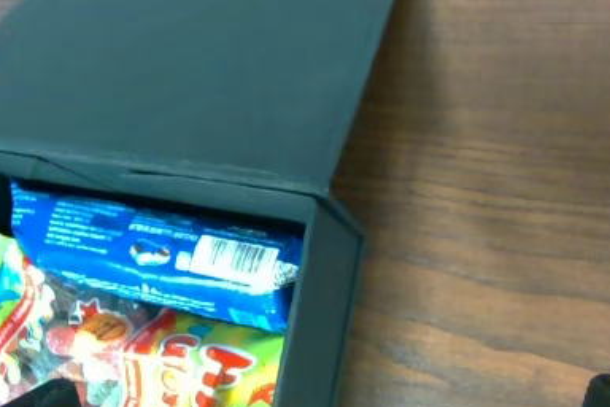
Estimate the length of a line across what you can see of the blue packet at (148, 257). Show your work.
Actual span ≈ 3.9 cm
Opposite edges: (140, 299), (158, 212)
Span in pixels = √((158 − 140)² + (299 − 212)²) = 89 px
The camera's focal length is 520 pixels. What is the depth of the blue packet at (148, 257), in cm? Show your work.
Depth = focal length × actual span ÷ span in pixels = 520 × 3.9 ÷ 89 = 22.8 cm
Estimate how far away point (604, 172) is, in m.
0.227
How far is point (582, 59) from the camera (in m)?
0.238
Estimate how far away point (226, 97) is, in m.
0.202
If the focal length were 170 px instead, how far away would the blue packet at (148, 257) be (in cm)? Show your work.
Depth = focal length × actual span ÷ span in pixels = 170 × 3.9 ÷ 89 = 7.4 cm
